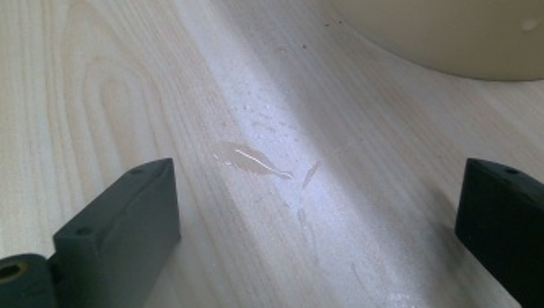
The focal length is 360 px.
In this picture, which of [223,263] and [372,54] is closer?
[223,263]

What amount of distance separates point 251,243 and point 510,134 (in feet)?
0.30

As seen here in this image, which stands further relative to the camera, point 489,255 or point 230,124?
point 230,124

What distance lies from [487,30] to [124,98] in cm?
12.5

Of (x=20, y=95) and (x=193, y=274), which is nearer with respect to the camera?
(x=193, y=274)

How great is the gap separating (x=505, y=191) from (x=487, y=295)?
3.6 cm

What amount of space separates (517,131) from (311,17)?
0.09 m

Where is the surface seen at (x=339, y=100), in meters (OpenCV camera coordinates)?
(0.024, -0.019, 0.125)

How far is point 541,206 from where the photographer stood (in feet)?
0.21

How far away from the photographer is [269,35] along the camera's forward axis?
14.1 centimetres

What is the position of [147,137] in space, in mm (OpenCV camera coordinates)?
(-41, -5, 120)

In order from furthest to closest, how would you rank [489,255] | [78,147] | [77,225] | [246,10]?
[246,10] → [78,147] → [489,255] → [77,225]

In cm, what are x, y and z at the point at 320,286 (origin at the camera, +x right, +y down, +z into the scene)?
(1.3, 3.6, 9.4)

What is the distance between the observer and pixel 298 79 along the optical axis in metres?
0.13

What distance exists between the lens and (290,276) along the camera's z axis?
96 millimetres

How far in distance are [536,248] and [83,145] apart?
0.417ft

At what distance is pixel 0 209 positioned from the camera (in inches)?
4.31

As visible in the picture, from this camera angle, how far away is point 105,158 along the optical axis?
11.7cm

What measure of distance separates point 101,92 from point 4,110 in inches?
1.33

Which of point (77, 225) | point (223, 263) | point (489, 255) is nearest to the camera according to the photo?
point (77, 225)

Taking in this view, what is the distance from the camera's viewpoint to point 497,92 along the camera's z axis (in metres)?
0.12

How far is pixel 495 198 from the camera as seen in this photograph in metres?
0.07

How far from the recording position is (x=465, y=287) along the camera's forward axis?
0.303ft
